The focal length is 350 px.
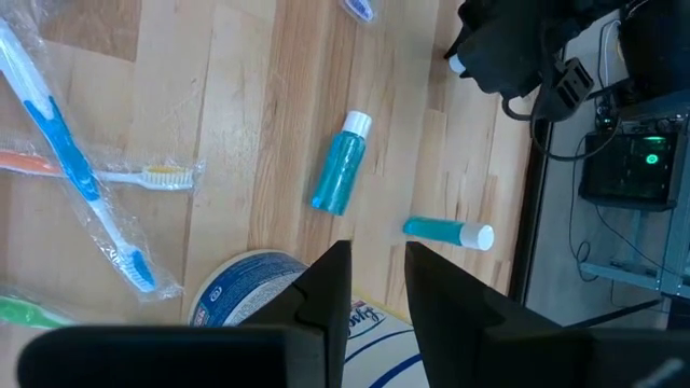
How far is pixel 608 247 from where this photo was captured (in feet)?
9.900

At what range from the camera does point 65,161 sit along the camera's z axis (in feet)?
0.641

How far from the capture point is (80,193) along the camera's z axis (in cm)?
20.6

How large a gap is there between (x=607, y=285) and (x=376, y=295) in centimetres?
365.7

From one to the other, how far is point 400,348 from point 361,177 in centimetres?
20.7

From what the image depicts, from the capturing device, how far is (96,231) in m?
0.215

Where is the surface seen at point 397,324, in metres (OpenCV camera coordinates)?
(0.024, 0.060, 0.162)

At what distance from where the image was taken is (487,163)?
44.7cm

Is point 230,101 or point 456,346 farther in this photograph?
point 230,101

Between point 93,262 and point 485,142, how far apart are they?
416 millimetres

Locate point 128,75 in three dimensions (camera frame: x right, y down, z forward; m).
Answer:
(-0.137, -0.076, 0.219)

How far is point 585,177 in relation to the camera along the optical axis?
2.596 meters

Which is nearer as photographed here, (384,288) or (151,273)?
(151,273)

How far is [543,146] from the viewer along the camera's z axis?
491 mm

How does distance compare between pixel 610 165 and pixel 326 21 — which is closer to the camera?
pixel 326 21

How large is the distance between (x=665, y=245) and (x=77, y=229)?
3.311 m

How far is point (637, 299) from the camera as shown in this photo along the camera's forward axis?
10.545 ft

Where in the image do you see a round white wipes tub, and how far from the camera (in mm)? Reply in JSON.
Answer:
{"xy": [243, 282], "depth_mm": 225}
